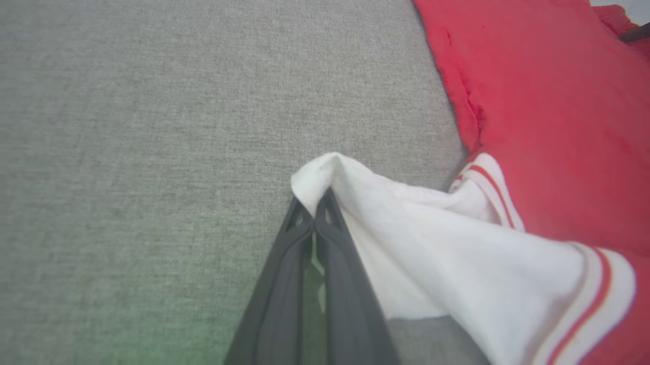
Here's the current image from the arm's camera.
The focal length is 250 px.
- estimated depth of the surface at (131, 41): 5.2 in
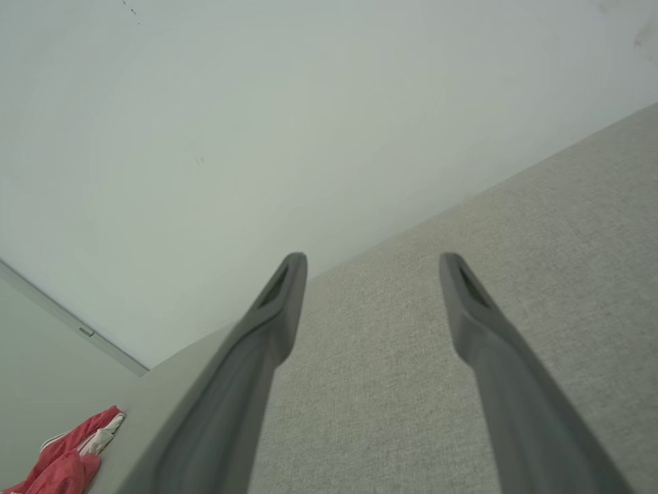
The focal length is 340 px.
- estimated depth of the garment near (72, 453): 18.7 in
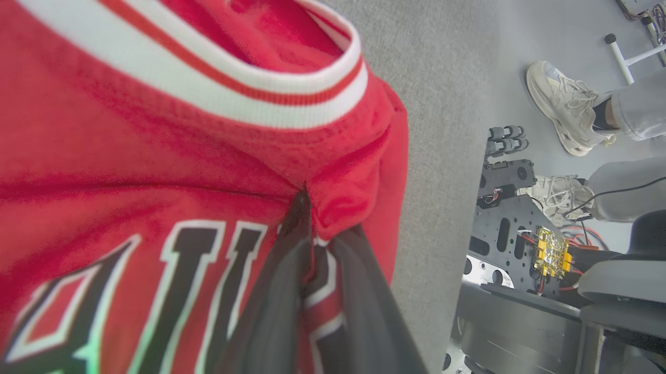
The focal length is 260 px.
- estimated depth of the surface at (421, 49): 6.7 in
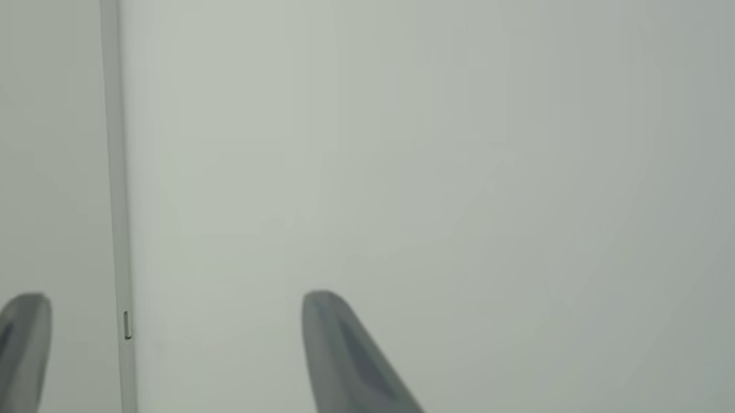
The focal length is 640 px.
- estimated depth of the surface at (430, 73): 23.9 in
